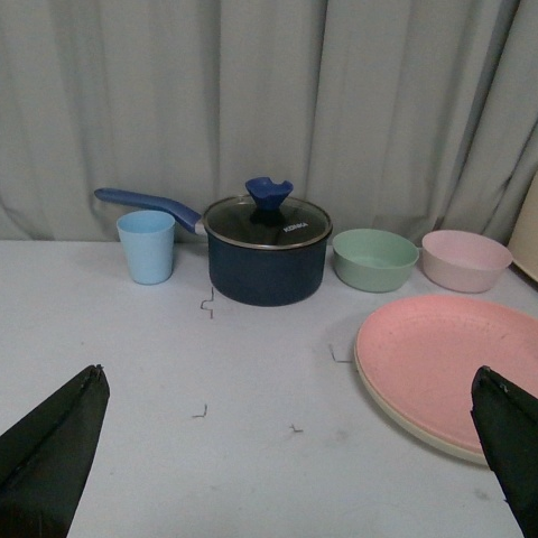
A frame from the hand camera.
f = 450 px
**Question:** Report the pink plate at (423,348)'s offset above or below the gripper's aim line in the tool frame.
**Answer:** 9.7 in down

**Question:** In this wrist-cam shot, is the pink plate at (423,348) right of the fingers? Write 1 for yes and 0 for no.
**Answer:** 1

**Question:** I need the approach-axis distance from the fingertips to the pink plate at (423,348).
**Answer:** approx. 12.2 in

